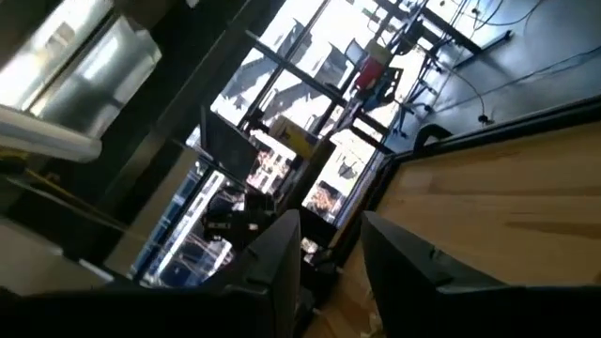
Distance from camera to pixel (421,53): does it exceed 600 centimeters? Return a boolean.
False
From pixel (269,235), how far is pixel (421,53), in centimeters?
About 344 centimeters apart.
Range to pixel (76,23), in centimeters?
It's roughly 205 centimeters from the lens.
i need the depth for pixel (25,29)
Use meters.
The depth is 1.80 meters.
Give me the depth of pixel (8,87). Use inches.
Looks like 74 inches.
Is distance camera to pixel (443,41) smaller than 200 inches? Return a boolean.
True
